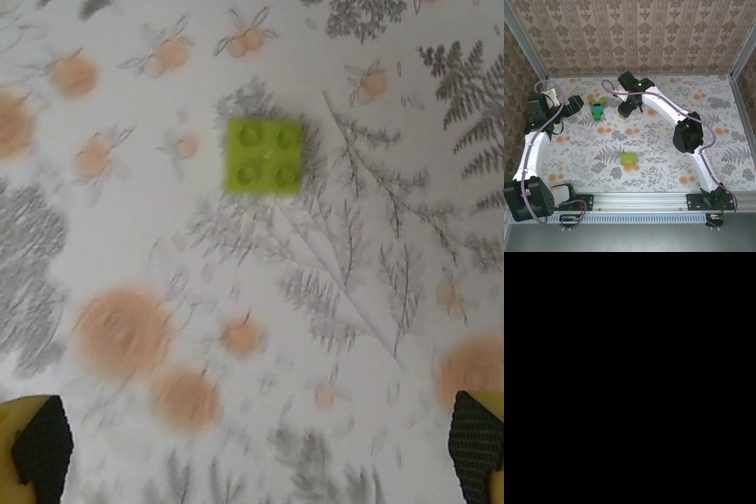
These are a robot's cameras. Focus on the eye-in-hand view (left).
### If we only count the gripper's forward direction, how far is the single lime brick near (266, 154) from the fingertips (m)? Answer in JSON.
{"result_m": 0.15}

